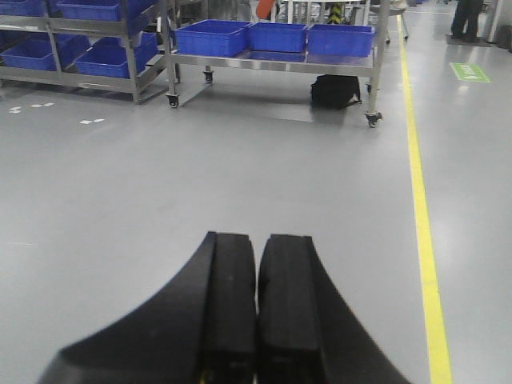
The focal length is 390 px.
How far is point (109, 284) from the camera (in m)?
1.339
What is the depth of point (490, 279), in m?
1.360
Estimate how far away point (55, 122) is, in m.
2.668
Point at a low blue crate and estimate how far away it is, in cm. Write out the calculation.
Position in the image: (209, 38)
Endpoints: (176, 35), (247, 40)
Size in pixels = sqrt((247 - 176)^2 + (40 - 35)^2) = 71 px
Real size: about 51.0 cm
Distance from the camera = focal length * real size / size in pixels = 390 * 51.0 / 71 = 280.1 cm
